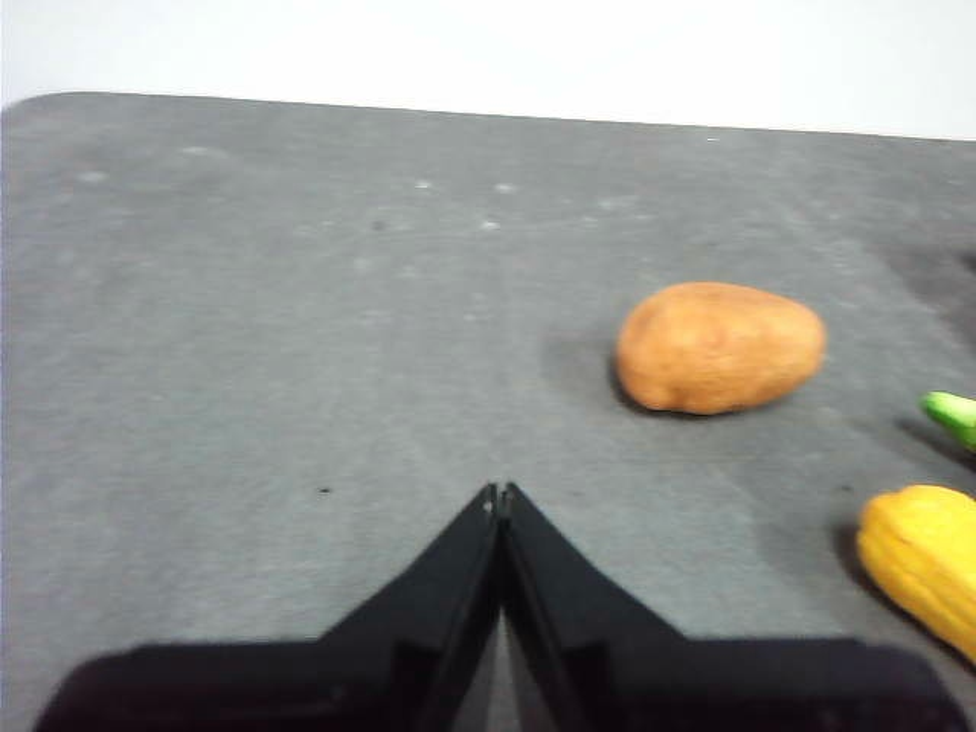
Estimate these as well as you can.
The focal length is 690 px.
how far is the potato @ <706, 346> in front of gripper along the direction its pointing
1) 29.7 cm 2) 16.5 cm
2
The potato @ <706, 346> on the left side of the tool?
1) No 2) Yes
1
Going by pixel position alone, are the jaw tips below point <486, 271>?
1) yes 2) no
1
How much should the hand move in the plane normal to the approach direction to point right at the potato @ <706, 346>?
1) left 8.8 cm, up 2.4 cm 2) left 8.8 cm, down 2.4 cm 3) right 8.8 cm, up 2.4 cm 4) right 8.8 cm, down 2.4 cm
4
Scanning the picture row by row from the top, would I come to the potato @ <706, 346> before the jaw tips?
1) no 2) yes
2
